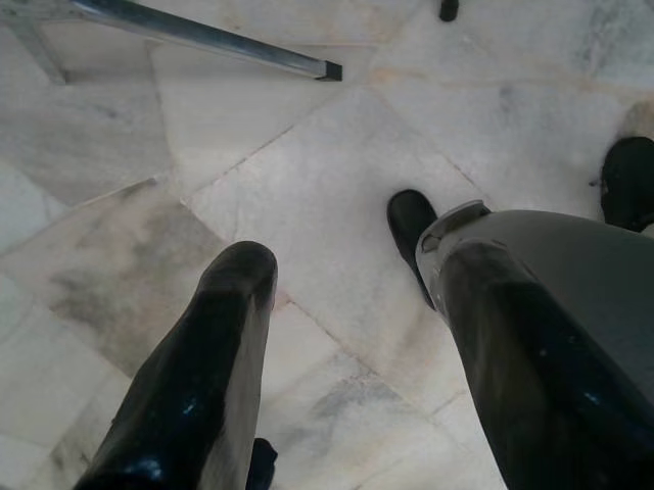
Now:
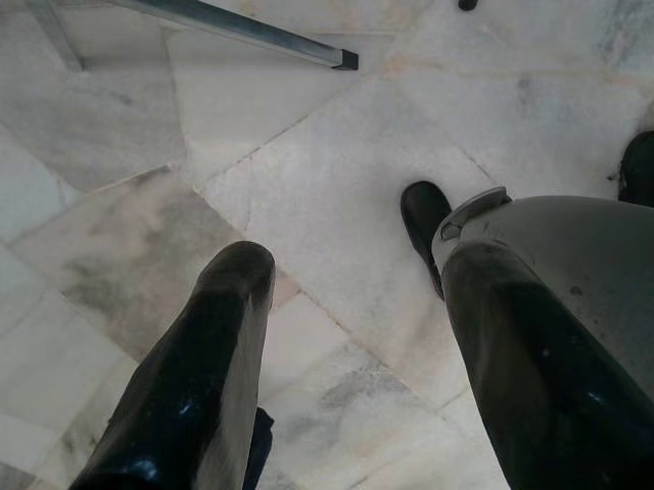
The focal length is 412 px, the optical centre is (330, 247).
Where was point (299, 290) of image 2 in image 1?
[289, 300]
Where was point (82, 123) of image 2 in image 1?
[67, 136]
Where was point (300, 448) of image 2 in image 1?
[293, 458]
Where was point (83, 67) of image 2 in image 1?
[67, 81]
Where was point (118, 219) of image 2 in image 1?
[104, 233]
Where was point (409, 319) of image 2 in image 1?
[398, 326]
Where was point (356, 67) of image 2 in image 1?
[339, 78]
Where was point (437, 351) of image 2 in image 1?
[427, 358]
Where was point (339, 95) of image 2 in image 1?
[324, 106]
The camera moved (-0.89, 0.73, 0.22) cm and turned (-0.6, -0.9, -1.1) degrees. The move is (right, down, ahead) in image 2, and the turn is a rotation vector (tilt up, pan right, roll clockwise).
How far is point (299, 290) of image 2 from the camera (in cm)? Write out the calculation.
Same point in image 1: (289, 300)
Lens distortion: small
Corrected for the turn = (289, 300) rotated by (0.6, 0.9, 1.1) degrees = (295, 295)
Disparity in y = 295 - 290 = 5 px, too small to triangulate
Depth ≈ 64.3 cm
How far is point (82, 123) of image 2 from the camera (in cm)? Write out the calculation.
Same point in image 1: (67, 136)
Lens distortion: small
Corrected for the turn = (67, 136) rotated by (0.6, 0.9, 1.1) degrees = (77, 128)
Disparity in x = 77 - 82 = -5 px, too small to triangulate
Depth ≈ 61.8 cm
